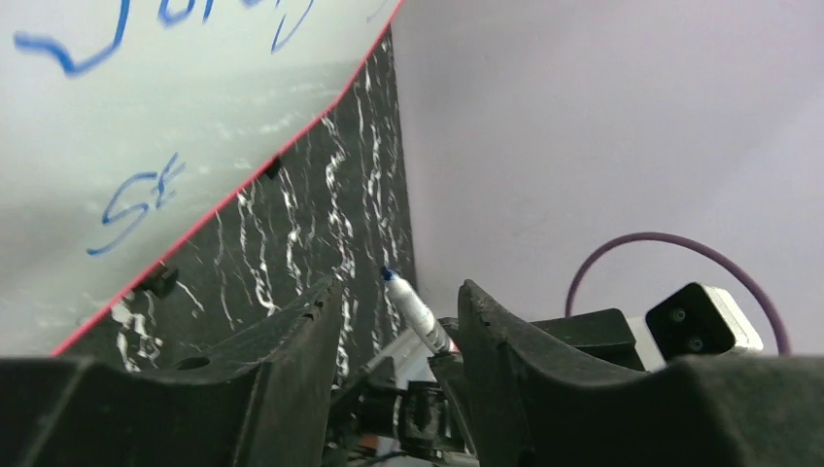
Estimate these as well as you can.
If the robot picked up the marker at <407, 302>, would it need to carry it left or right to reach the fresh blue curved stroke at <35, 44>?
left

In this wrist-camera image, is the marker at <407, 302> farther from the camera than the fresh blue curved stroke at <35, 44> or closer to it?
farther

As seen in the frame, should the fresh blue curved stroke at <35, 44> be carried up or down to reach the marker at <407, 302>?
down

